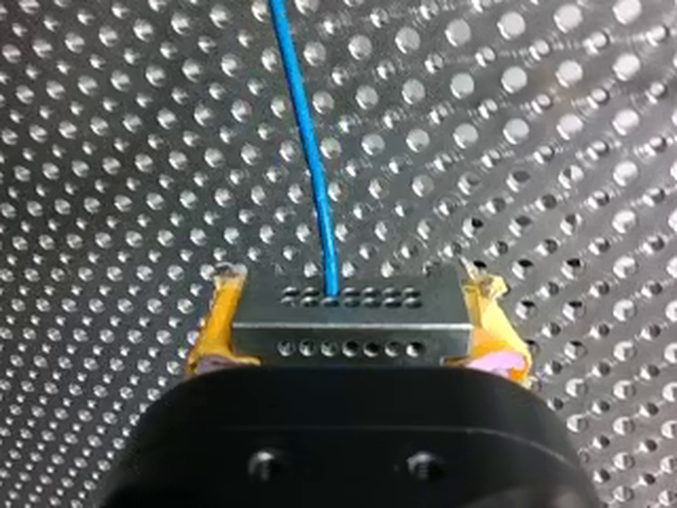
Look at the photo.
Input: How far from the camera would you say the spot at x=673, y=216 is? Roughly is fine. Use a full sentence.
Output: Along the camera's viewing axis, the spot at x=673, y=216 is 247mm out.
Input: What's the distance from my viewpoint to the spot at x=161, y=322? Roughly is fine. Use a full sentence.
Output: Measured from the camera, the spot at x=161, y=322 is 356mm away.
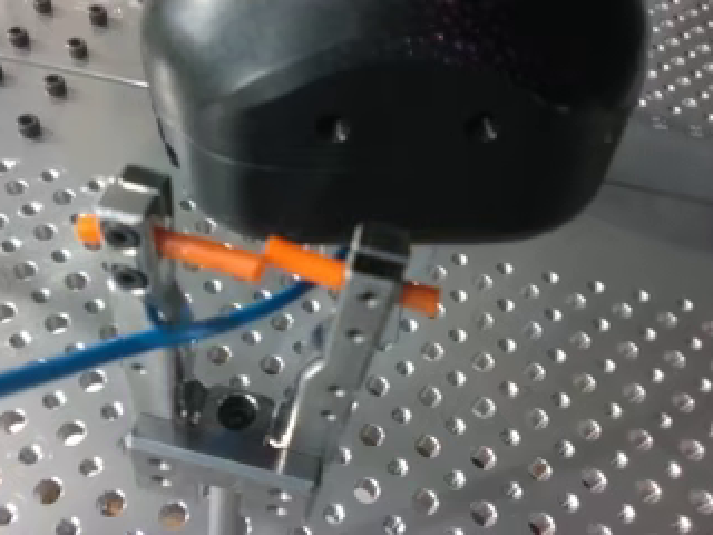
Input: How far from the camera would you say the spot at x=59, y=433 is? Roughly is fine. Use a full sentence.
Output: Along the camera's viewing axis, the spot at x=59, y=433 is 217mm out.
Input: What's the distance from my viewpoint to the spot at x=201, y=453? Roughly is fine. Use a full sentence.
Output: Measured from the camera, the spot at x=201, y=453 is 97mm away.
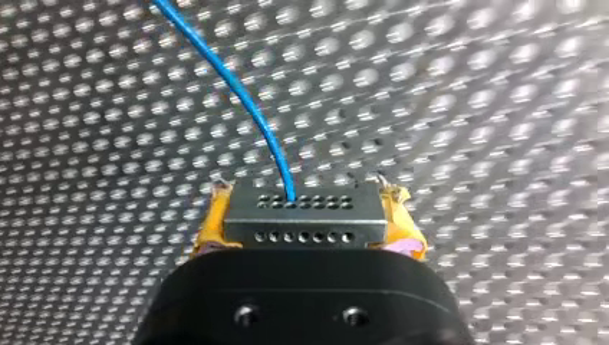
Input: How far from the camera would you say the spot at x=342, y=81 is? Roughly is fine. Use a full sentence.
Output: Along the camera's viewing axis, the spot at x=342, y=81 is 249mm out.
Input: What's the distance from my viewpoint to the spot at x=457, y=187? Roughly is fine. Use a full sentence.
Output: Measured from the camera, the spot at x=457, y=187 is 255mm away.
